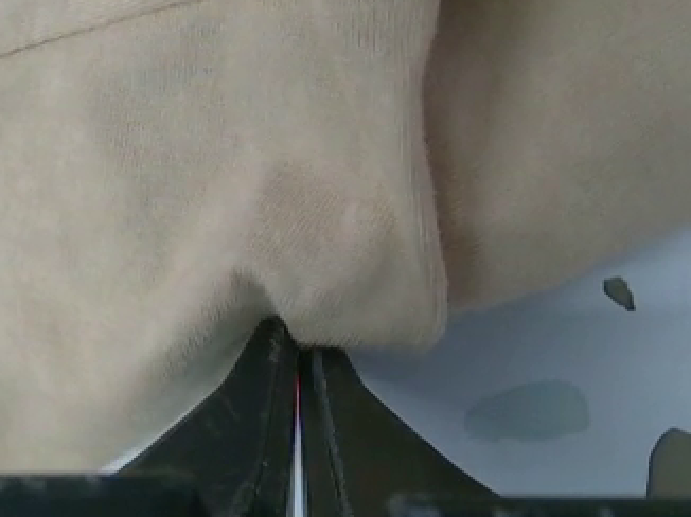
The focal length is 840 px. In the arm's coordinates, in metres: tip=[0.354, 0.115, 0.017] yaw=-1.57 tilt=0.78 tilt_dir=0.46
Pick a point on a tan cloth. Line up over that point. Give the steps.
Tan cloth: pixel (346, 26)
Spot straight below the gripper: (305, 334)
Gap right in the image ≈ 0.017 m
Gap up in the image ≈ 0.053 m
Image right, in the arm's axes = (cos(yaw), sin(yaw)) = (cos(-1.57), sin(-1.57)) = (0.001, -1.000)
Image up, in the arm's axes = (-sin(yaw), cos(yaw)) = (1.000, 0.001)
Move = gap right × image right + gap up × image up = 0.017 × (0.001, -1.000) + 0.053 × (1.000, 0.001) = (0.053, -0.017) m
Goal = tip + move = (0.354, 0.115) + (0.053, -0.017) = (0.407, 0.098) m
Length of the move = √(0.053² + (-0.017)²) = 0.056 m
Already lined up (within 0.02 m)? 0.056 ≥ 0.02, so no
